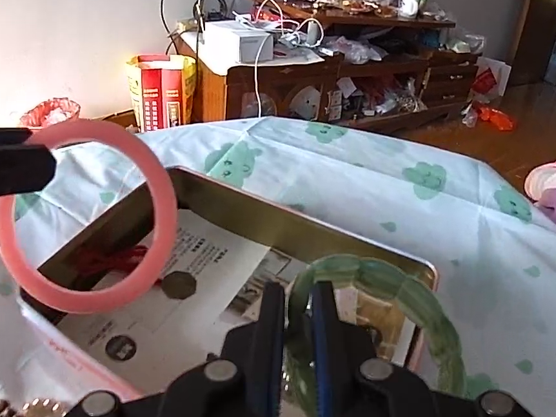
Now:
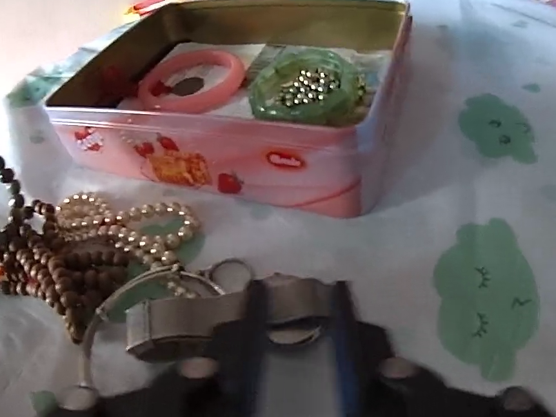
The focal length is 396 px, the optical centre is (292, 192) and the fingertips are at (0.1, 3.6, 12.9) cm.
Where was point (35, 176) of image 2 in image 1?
[0, 346]
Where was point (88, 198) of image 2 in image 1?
[57, 410]
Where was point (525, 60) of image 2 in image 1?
[526, 324]
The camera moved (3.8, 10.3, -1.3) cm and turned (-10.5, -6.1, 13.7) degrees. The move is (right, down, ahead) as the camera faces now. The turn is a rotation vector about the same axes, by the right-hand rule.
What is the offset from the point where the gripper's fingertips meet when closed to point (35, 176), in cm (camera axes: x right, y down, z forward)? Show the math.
Match in image 1: (0, 346)
Lens distortion: too large to triangulate
Depth by eye: about 22.0 cm
Right of the camera: about -16.9 cm
Down from the camera: about -1.1 cm
From the fingertips = (right, down, depth) - fingertips = (-16.9, -1.1, 22.0) - (0.1, 3.6, 12.9) = (-17.0, -4.7, 9.1) cm
Is that point where the fingertips would close? no
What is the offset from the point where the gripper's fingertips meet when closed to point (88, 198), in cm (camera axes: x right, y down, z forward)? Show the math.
Match in image 1: (57, 410)
Lens distortion: too large to triangulate
Depth by eye: about 20.0 cm
Right of the camera: about -11.4 cm
Down from the camera: about 0.4 cm
From the fingertips = (right, down, depth) - fingertips = (-11.4, 0.4, 20.0) - (0.1, 3.6, 12.9) = (-11.5, -3.2, 7.1) cm
Is that point where the fingertips would close? no
